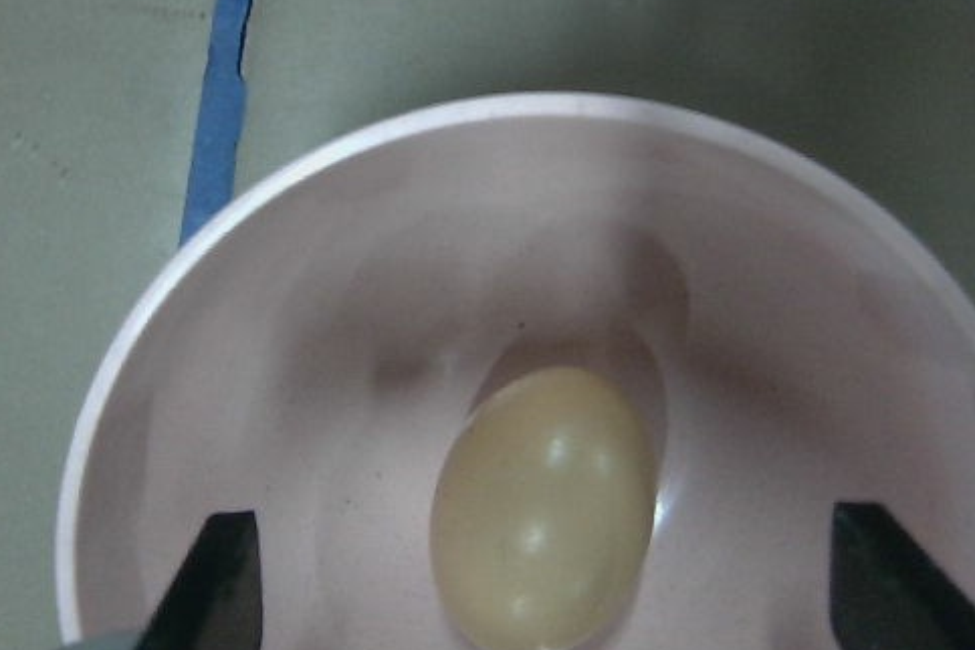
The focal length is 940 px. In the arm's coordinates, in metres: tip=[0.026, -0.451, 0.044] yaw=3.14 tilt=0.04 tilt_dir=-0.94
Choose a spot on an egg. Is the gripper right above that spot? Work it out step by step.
Egg: pixel (544, 497)
Going straight down, the gripper lands at: (535, 504)
Error right in the picture: about 0.001 m
Error up in the picture: about 0.001 m
Picture right, in the arm's axes = (cos(yaw), sin(yaw)) = (cos(3.14), sin(3.14)) = (-1.000, 0.002)
Picture up, in the arm's axes = (-sin(yaw), cos(yaw)) = (-0.002, -1.000)
Move = error right * picture right + error up * picture up = 0.001 * (-1.000, 0.002) + 0.001 * (-0.002, -1.000) = (-0.001, -0.001) m
New position = tip + move = (0.026, -0.451) + (-0.001, -0.001) = (0.025, -0.452) m
Distance to move = sqrt((-0.001)^2 + (-0.001)^2) = 0.001 m
Lined up (within 0.02 m)? 0.001 < 0.02, so yes
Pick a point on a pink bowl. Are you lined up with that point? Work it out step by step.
Pink bowl: pixel (295, 374)
Going straight down, the gripper lands at: (535, 504)
Error right in the picture: about -0.047 m
Error up in the picture: about 0.021 m
Picture right, in the arm's axes = (cos(yaw), sin(yaw)) = (cos(3.14), sin(3.14)) = (-1.000, 0.002)
Picture up, in the arm's axes = (-sin(yaw), cos(yaw)) = (-0.002, -1.000)
Move = error right * picture right + error up * picture up = -0.047 * (-1.000, 0.002) + 0.021 * (-0.002, -1.000) = (0.047, -0.021) m
New position = tip + move = (0.026, -0.451) + (0.047, -0.021) = (0.073, -0.472) m
Distance to move = sqrt(0.047^2 + (-0.021)^2) = 0.051 m
Lined up (within 0.02 m)? 0.051 >= 0.02, so no
